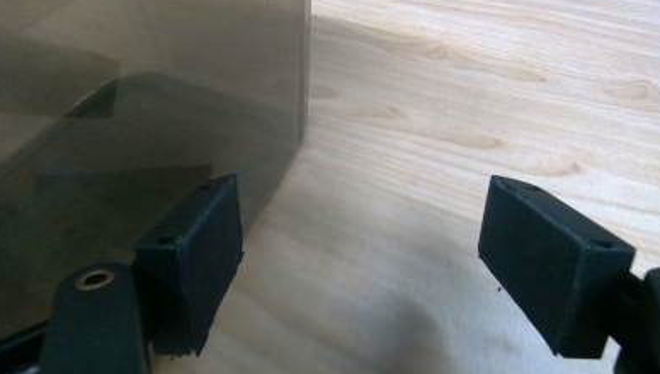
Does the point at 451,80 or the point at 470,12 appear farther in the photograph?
the point at 470,12

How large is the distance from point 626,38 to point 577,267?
22.4 cm

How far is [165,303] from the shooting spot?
2.64 inches

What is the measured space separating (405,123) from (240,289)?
107 mm

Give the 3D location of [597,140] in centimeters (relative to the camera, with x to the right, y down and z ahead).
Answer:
(12.3, -2.1, 17.0)

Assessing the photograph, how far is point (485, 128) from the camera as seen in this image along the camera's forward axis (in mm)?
176

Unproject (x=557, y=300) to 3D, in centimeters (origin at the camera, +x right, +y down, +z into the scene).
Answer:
(4.5, 2.2, 7.4)

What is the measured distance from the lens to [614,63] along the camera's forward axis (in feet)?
0.671

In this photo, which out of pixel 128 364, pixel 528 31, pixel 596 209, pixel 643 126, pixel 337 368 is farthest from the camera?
pixel 528 31

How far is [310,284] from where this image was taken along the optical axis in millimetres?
130

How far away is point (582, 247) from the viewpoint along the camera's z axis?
67 millimetres

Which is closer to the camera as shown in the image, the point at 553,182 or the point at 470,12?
the point at 553,182

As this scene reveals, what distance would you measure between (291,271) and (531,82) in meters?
0.161

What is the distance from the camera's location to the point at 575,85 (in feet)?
0.634

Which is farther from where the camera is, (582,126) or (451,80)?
(451,80)

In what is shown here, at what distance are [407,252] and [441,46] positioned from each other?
5.46 inches

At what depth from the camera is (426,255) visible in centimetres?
13.6

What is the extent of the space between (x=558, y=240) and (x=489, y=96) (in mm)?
135

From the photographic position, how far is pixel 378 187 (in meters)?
0.156

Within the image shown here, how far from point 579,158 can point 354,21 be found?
6.00 inches

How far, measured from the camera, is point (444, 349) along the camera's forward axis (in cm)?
11.7

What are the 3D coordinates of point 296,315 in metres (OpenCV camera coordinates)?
(-0.011, 0.043, 0.124)

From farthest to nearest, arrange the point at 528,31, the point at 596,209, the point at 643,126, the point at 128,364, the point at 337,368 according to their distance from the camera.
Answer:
the point at 528,31 > the point at 643,126 > the point at 596,209 > the point at 337,368 > the point at 128,364
